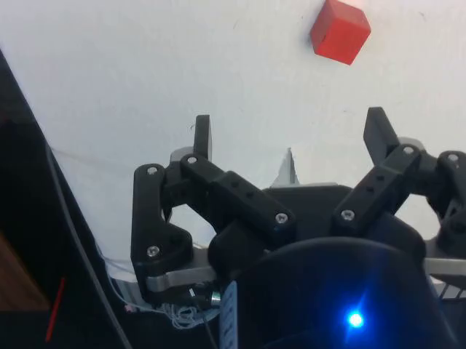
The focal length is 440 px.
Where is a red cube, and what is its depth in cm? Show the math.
Position in the image: (340, 30)
Edge pixels: (316, 20), (363, 44)
Apparent size = √((363 - 316)² + (44 - 20)²) = 53 px
Actual size ≈ 6.5 cm
Distance = focal length · actual size / apparent size = 440 · 6.5 / 53 = 54.0 cm
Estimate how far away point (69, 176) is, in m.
0.74
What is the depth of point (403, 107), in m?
0.65
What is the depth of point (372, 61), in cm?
59.1
